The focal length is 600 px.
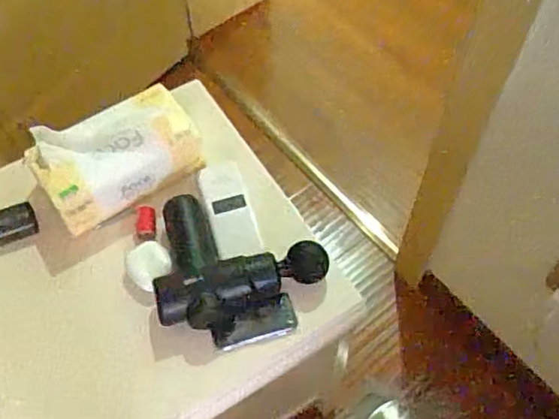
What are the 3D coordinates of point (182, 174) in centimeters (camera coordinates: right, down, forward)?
(-10.9, -3.9, 67.2)

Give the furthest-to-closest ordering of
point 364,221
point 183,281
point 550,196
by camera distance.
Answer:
point 364,221, point 550,196, point 183,281

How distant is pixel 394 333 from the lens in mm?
1112

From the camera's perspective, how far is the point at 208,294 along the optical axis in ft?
1.899

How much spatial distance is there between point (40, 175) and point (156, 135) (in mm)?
128

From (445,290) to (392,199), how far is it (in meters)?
0.270

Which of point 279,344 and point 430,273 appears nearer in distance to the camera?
point 279,344

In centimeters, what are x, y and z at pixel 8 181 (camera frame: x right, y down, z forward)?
(-30.4, -3.2, 67.1)

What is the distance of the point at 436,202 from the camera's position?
1.111 m

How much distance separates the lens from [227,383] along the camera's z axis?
0.583m

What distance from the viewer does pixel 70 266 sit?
2.124 ft

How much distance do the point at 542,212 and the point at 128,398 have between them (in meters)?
0.750

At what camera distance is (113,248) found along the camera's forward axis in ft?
2.131

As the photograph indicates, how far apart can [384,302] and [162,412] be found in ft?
2.118

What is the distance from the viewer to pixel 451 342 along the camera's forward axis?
107.9 centimetres

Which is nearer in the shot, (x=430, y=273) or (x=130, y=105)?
(x=130, y=105)

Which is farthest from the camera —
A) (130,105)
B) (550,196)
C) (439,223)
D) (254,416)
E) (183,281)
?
(439,223)

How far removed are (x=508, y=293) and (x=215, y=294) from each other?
669 mm

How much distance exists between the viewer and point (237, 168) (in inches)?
27.38

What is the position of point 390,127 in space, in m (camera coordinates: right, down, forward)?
(0.247, -0.183, 1.330)

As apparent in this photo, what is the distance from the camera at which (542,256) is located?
1.022m

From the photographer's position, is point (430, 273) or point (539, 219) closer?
point (539, 219)

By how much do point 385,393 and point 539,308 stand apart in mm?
306
